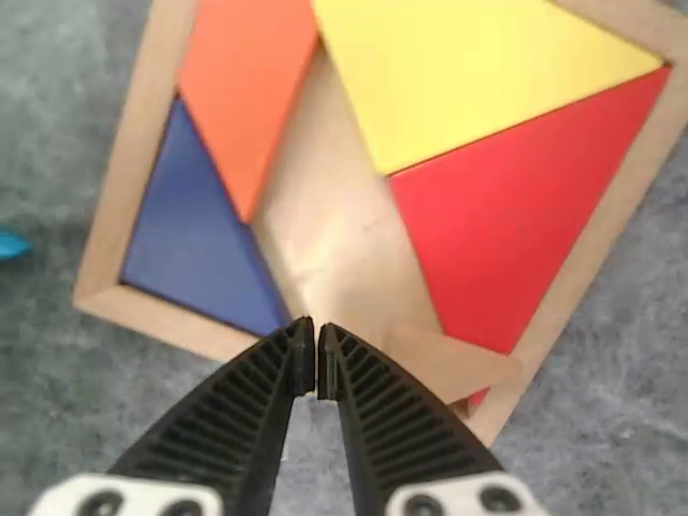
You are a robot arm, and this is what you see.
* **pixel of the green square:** no green square in this image
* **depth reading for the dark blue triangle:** 5 in
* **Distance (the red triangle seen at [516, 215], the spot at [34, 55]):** 5 in
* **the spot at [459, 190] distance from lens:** 5 in
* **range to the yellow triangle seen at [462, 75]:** 4 in
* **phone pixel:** not in frame
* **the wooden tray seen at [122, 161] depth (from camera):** 5 in
